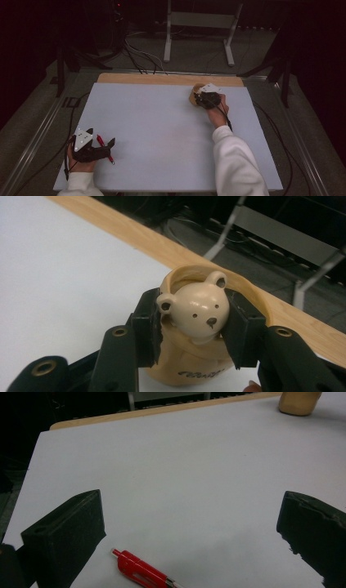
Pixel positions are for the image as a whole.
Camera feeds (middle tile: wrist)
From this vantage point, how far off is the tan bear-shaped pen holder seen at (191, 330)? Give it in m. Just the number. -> 0.075
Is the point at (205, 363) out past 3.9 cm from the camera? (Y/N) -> Y
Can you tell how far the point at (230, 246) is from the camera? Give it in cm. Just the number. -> 170.6
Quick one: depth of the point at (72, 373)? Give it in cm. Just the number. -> 6.2
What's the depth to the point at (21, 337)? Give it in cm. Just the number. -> 14.3
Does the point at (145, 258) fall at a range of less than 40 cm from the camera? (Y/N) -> Y
